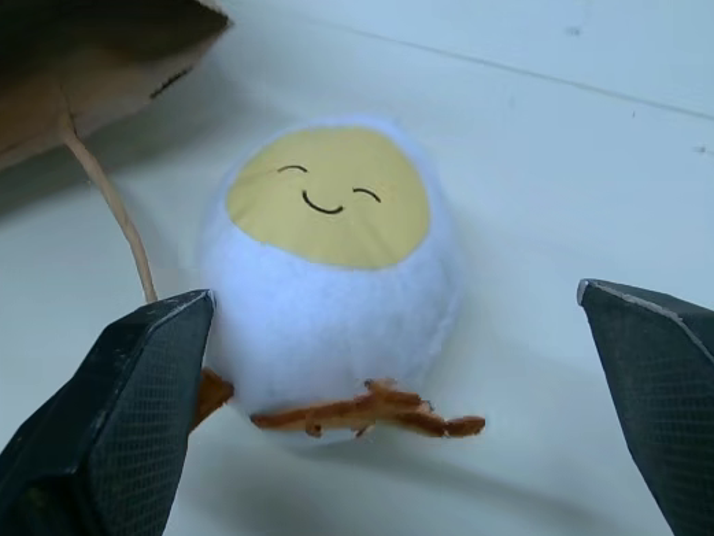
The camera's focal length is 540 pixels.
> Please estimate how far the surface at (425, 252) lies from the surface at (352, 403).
Approx. 37 millimetres
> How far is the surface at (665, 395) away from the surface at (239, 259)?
Approx. 76 millimetres
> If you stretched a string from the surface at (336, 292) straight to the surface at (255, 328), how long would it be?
Approx. 17 millimetres
